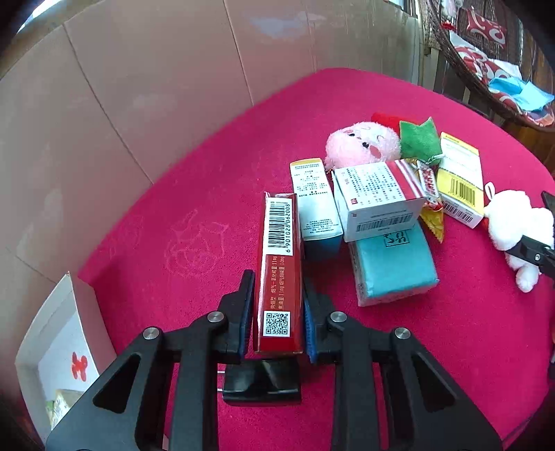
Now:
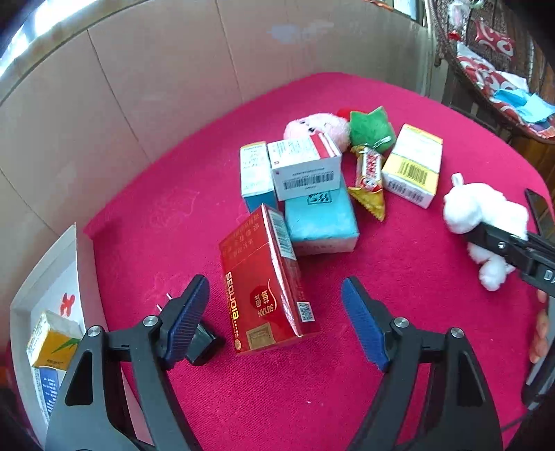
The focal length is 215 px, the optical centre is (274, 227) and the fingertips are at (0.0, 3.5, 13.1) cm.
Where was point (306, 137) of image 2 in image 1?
[382, 165]
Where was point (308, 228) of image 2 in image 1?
[390, 278]
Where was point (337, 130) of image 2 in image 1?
[392, 145]
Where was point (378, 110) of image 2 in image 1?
[429, 122]
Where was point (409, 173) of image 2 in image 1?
[460, 192]
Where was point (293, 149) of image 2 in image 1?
[372, 183]
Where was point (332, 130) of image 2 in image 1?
[387, 145]
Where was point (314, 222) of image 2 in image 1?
[396, 271]
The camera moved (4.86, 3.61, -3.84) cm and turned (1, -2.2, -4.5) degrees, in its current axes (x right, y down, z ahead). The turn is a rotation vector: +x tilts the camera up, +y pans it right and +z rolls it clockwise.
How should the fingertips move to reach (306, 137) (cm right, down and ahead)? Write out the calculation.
Match in image 1: (382, 165)
Lens distortion: too large to triangulate
Estimated depth ≈ 15.6 cm
Right of the camera ≈ 2.5 cm
Down from the camera ≈ -7.1 cm
Offset = (right, down, depth) - fingertips = (2.5, -7.1, 15.6) - (0.0, 3.5, 13.1) = (2.5, -10.6, 2.5) cm
Is that point where the fingertips would close? no
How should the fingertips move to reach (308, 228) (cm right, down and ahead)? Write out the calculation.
Match in image 1: (390, 278)
Lens distortion: too large to triangulate
Estimated depth ≈ 14.8 cm
Right of the camera = (x - centre x) * depth / focal length = (308 - 274) * 14.8 / 215 = 2.3 cm
Down from the camera = (y - centre y) * depth / focal length = (228 - 227) * 14.8 / 215 = 0.1 cm
Offset = (right, down, depth) - fingertips = (2.3, 0.1, 14.8) - (0.0, 3.5, 13.1) = (2.3, -3.4, 1.7) cm
Is that point where the fingertips would close? no
